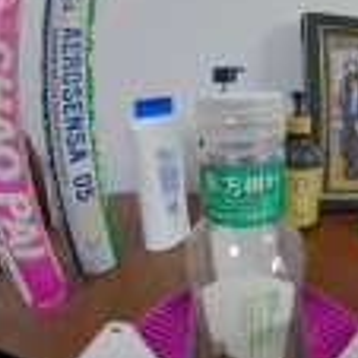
From the camera, how far is the point at <308, 191>?
A: 34.4 centimeters B: 70.3 centimeters C: 16.8 centimeters D: 8.2 centimeters
=> A
The point at <118, 223> and the point at <99, 321>: which is further from the camera?
A: the point at <99, 321> B: the point at <118, 223>
=> B
distance the point at <118, 223> and the point at <20, 141>
A: 7.3 centimeters B: 26.2 centimeters C: 13.8 centimeters D: 49.6 centimeters
=> B
If I'm looking through this camera, how far away is the point at <14, 207>?
A: 23.3 centimeters B: 10.9 centimeters C: 2.4 centimeters D: 5.1 centimeters
=> A
Looking from the camera, how much further away is the point at <68, 261> than the point at <71, 163>?
A: 28.5 centimeters B: 7.9 centimeters C: 15.0 centimeters
=> B
Find the depth of the point at <20, 141>.
A: 23.3 centimeters B: 12.9 centimeters C: 41.9 centimeters D: 75.5 centimeters
=> A
